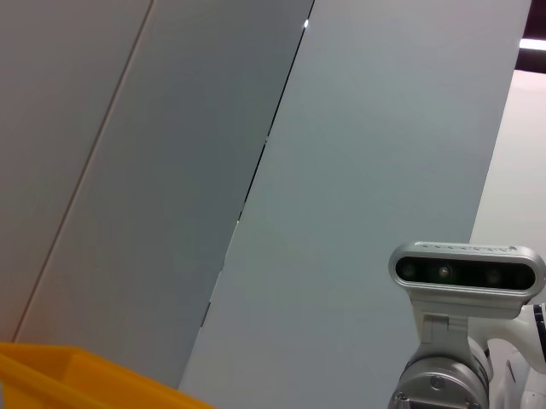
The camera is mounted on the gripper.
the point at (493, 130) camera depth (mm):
920
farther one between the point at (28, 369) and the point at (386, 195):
point at (386, 195)
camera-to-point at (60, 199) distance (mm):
535
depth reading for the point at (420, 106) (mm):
942
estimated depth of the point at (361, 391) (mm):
855
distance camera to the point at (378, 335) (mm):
869
